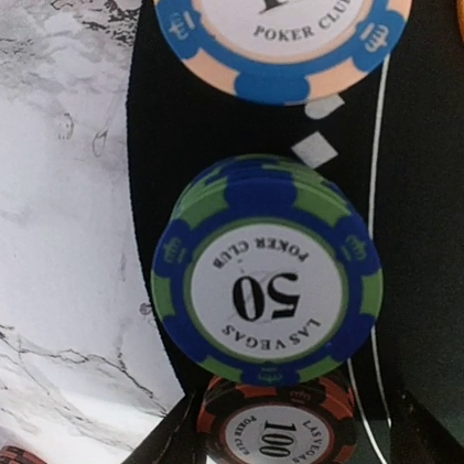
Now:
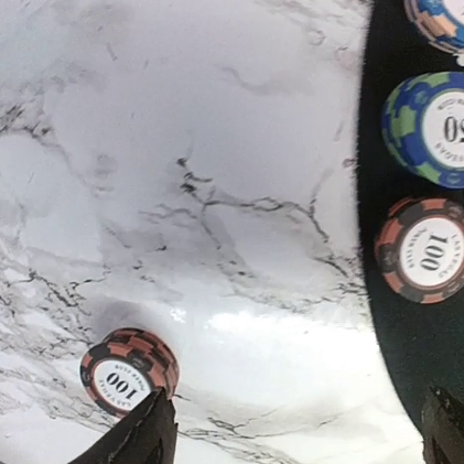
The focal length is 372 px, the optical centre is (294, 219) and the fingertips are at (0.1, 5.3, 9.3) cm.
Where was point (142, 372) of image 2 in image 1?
out of view
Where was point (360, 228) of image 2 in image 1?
[183, 389]
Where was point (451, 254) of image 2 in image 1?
[306, 440]
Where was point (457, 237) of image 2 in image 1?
[313, 423]
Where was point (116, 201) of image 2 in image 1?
out of view
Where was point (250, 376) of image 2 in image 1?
out of view
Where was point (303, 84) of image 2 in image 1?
[64, 203]
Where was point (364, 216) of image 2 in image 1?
[185, 376]
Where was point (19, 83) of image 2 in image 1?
out of view
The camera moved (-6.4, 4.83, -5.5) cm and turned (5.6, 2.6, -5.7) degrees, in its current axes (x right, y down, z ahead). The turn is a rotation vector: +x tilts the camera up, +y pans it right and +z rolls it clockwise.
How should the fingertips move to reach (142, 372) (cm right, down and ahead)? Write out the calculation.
Match in image 1: out of view, so can't triangulate
Depth ~ 13.0 cm
Right of the camera ~ -6.0 cm
Down from the camera ~ 6.0 cm
Offset = (right, down, depth) - fingertips = (-6.0, 6.0, 13.0) - (0.1, 5.3, 9.3) = (-6.1, 0.7, 3.7) cm
Between the fingers? no
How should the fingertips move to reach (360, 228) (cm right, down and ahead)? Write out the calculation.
Match in image 1: (183, 389)
Lens distortion: significant, but it mostly cancels in the depth
Corrected for the turn = (183, 389) rotated by (-5.6, -2.6, 5.7) degrees = (139, 425)
Disparity in x = 139 - 360 = -221 px
Pixels from centre = 139 - 294 = -155 px
Depth = (focal length * move right - pixels from centre * move ahead) / disparity = (372 * (-6.4) - (-155) * (-5.5)) / (-221) = (-2380.8 - 852.5) / (-221) = -3233.3 / (-221) = 14.6 cm
Right of the camera = (x - centre x) * depth / focal length = (360 - 294) * 14.6 / 372 = 2.6 cm
Down from the camera = (y - centre y) * depth / focal length = (228 - 219) * 14.6 / 372 = 0.4 cm
Offset = (right, down, depth) - fingertips = (2.6, 0.4, 14.6) - (0.1, 5.3, 9.3) = (2.5, -4.9, 5.3) cm
Between the fingers? no
